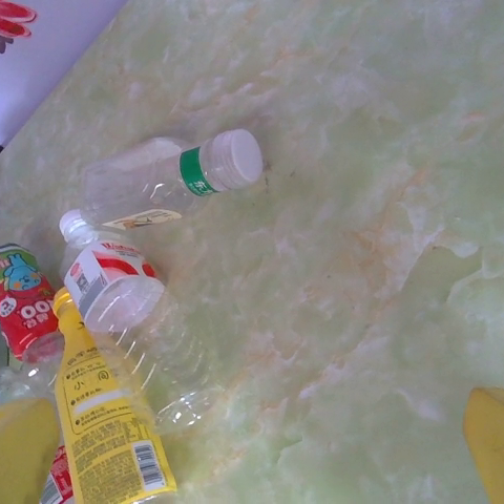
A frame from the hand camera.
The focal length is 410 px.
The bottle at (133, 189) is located 26 cm from the end effector's fingertips.
